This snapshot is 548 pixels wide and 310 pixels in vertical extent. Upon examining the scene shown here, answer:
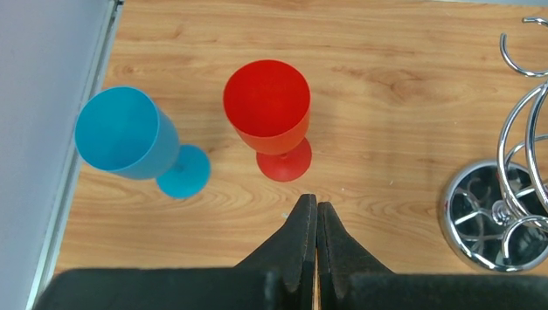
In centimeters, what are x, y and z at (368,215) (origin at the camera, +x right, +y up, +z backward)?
(12.2, -7.7, -47.3)

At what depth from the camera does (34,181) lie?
21.17 inches

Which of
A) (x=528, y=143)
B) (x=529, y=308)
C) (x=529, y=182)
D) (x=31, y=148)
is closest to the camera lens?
(x=529, y=308)

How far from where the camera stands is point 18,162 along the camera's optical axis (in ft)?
1.68

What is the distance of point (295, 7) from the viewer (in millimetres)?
582

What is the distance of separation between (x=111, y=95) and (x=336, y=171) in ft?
0.91

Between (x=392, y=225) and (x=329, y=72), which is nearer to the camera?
(x=392, y=225)

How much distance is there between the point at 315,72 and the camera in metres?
0.54

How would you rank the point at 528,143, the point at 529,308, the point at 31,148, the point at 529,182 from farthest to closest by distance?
1. the point at 31,148
2. the point at 529,182
3. the point at 528,143
4. the point at 529,308

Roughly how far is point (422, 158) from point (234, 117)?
264 millimetres

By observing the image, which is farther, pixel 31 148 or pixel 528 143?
pixel 31 148

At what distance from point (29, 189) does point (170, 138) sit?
0.864ft

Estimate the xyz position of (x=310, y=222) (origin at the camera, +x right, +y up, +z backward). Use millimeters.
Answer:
(11, -21, -115)

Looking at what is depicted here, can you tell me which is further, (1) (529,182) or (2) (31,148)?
(2) (31,148)

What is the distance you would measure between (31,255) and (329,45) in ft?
1.64

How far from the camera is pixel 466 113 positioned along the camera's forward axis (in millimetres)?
496

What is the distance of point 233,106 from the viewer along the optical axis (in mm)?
378

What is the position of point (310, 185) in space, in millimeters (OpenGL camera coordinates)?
(49, -40, -496)

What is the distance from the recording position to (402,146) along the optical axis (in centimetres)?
49.4

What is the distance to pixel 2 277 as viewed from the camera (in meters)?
0.50

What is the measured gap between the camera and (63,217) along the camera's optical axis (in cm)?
53.4

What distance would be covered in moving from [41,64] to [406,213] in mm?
522

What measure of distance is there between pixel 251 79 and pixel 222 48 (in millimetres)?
214
